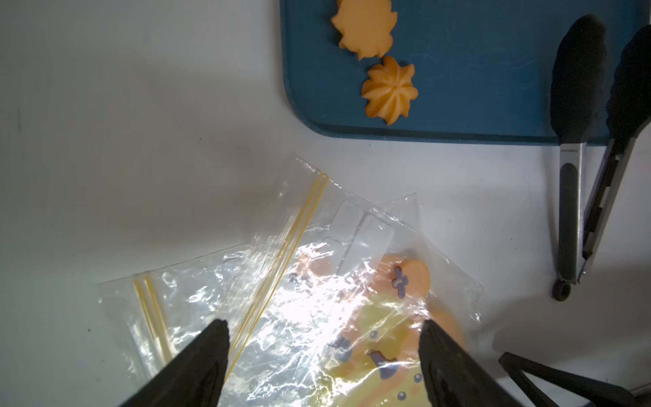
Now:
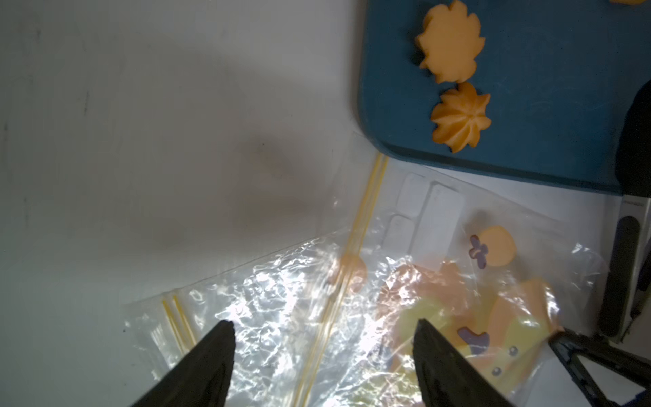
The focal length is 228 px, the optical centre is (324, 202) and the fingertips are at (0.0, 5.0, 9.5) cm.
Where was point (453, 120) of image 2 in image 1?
[380, 93]
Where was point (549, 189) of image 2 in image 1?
[486, 147]
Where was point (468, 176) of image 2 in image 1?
[403, 145]
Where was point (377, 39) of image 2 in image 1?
[297, 25]
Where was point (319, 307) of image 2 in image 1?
[285, 292]
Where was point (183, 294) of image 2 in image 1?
[154, 276]
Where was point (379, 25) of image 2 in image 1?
[296, 12]
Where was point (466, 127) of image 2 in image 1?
[393, 98]
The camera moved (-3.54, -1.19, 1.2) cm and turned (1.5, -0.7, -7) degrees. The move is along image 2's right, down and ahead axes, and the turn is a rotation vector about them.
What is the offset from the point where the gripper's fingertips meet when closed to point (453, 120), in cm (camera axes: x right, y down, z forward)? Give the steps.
In image 1: (380, 93)
Lens distortion: small
Without the rotation = (380, 93) rotated by (-1.5, 0.7, 7) degrees = (395, 108)
Disparity in x = 395 − 453 = -58 px
Pixels from centre = 395 − 324 = 71 px
Depth = (focal length × move right − pixels from centre × move ahead) ÷ disparity = (228 × (-3.54) − 71 × 1.2) ÷ (-58) = (-807.12 − 85.2) ÷ (-58) = -892.32 ÷ (-58) = 15.4 cm
Right of the camera ≈ 8.7 cm
Down from the camera ≈ -5.2 cm
From the fingertips = (right, down, depth) − fingertips = (8.7, -5.2, 15.4) − (0.0, 5.0, 9.5) = (8.7, -10.2, 5.9) cm
Is that point where the fingertips would close? no
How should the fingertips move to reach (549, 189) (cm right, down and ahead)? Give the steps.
In image 1: (486, 147)
Lens distortion: small
Without the rotation = (486, 147) rotated by (-1.5, 0.7, 7) degrees = (495, 173)
Disparity in x = 495 − 549 = -54 px
Pixels from centre = 495 − 324 = 171 px
Depth = (focal length × move right − pixels from centre × move ahead) ÷ disparity = (228 × (-3.54) − 171 × 1.2) ÷ (-54) = (-807.12 − 205.2) ÷ (-54) = -1012.32 ÷ (-54) = 18.7 cm
Right of the camera = (x − centre x) × depth ÷ focal length = (549 − 324) × 18.7 ÷ 228 = 18.5 cm
Down from the camera = (y − centre y) × depth ÷ focal length = (189 − 202) × 18.7 ÷ 228 = -1.1 cm
From the fingertips = (right, down, depth) − fingertips = (18.5, -1.1, 18.7) − (0.0, 5.0, 9.5) = (18.5, -6.1, 9.2) cm
Is that point where the fingertips would close? no
